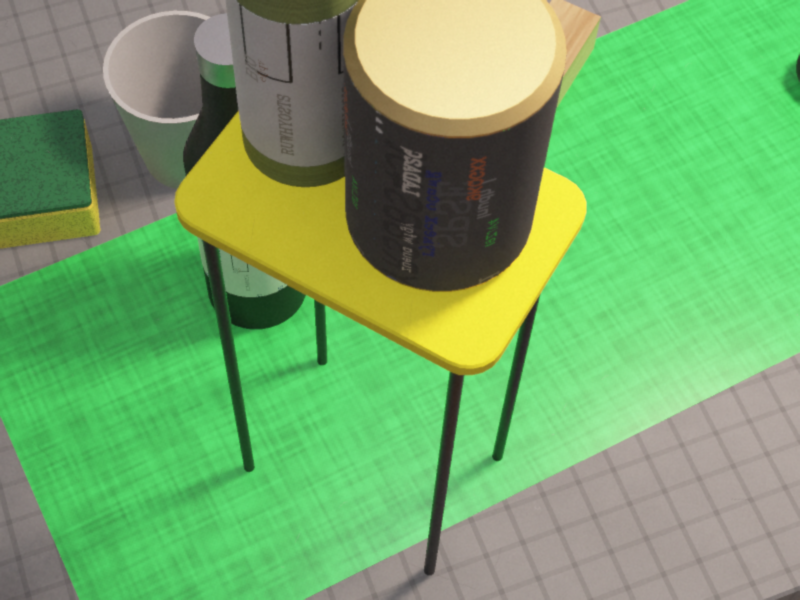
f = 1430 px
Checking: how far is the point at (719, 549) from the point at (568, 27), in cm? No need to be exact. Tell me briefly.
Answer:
Best guess: 35 centimetres.
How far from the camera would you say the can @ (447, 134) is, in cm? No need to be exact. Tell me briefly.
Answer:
About 45 centimetres.
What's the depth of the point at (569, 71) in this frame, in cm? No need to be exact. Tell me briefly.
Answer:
Roughly 91 centimetres from the viewpoint.
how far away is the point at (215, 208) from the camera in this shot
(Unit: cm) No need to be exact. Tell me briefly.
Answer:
I'd say 56 centimetres.
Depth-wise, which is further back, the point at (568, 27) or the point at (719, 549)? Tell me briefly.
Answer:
The point at (568, 27) is deeper.
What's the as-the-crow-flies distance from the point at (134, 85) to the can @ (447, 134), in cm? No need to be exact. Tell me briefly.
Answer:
Around 45 centimetres, point to point.
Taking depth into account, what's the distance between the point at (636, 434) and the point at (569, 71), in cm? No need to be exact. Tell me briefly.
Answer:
24 centimetres or so.
